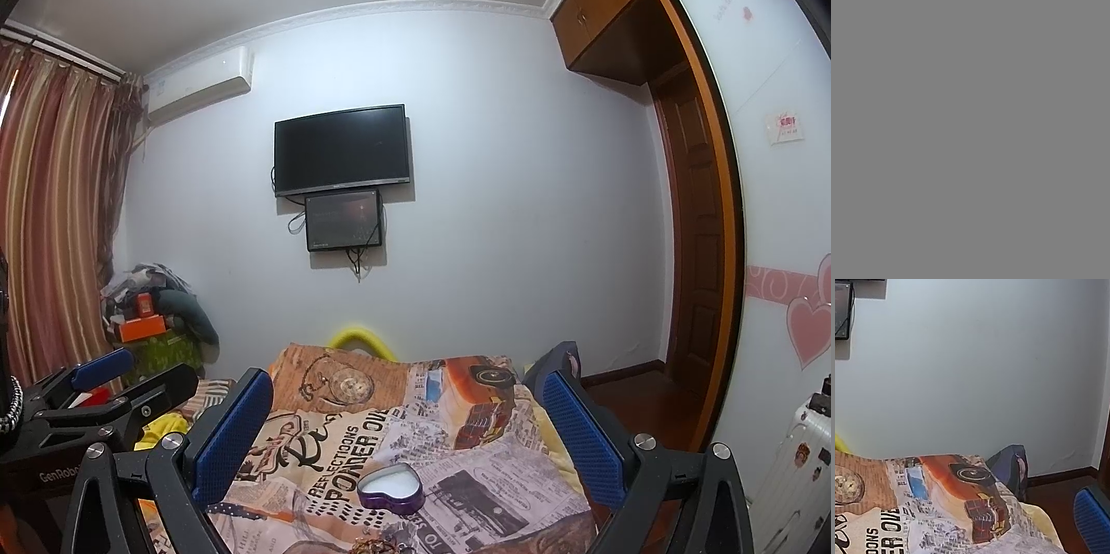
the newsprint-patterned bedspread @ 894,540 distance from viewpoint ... 55 cm
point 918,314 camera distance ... 157 cm
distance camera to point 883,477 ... 94 cm
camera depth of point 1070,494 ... 213 cm
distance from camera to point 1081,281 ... 199 cm
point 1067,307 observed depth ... 198 cm
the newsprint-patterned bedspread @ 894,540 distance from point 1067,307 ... 191 cm
